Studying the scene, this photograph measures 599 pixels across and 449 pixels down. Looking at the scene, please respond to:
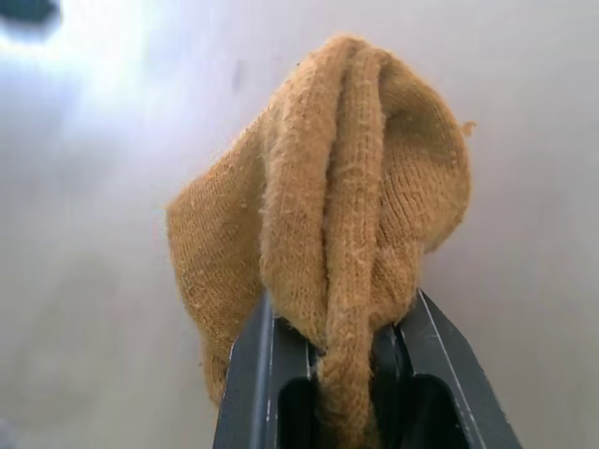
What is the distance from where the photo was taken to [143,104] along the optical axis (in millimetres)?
211

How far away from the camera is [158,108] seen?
202 mm

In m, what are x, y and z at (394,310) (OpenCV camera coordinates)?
(0.018, 0.015, 0.064)

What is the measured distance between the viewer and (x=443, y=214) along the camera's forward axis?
73 mm

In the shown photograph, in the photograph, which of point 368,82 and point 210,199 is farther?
point 210,199

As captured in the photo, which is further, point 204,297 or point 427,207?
point 204,297

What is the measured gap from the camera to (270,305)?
2.58 inches

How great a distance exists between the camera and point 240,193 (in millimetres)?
101

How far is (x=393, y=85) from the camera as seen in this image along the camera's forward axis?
76mm

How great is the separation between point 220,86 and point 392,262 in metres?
0.155

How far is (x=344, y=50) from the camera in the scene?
0.072 meters

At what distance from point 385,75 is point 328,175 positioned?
0.026m

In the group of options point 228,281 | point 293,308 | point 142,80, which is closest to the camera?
point 293,308

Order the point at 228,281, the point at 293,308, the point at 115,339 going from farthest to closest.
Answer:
the point at 115,339
the point at 228,281
the point at 293,308

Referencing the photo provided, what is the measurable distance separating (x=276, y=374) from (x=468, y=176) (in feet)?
0.183

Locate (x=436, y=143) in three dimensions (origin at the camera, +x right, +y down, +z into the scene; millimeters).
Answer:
(30, -17, 77)

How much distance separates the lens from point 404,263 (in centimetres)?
6.6

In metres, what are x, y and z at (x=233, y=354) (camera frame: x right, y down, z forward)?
(-0.010, 0.022, 0.061)

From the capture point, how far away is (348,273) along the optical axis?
0.201 ft

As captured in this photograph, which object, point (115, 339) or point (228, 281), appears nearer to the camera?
point (228, 281)

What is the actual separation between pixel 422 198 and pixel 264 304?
37 millimetres

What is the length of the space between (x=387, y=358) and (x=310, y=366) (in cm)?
1.3
